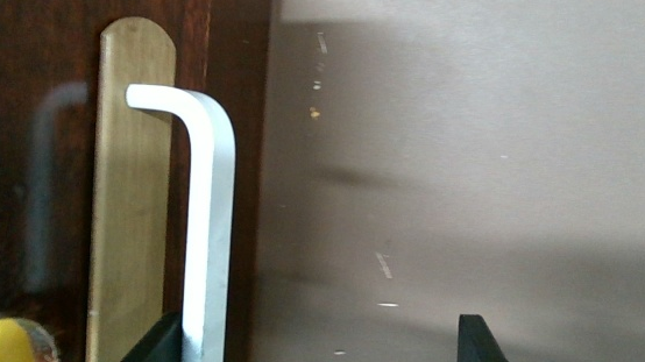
distance from fingertips to the yellow block	96 millimeters
wrist-cam fingertip alignment to the white handle	35 millimeters left, 75 millimeters up
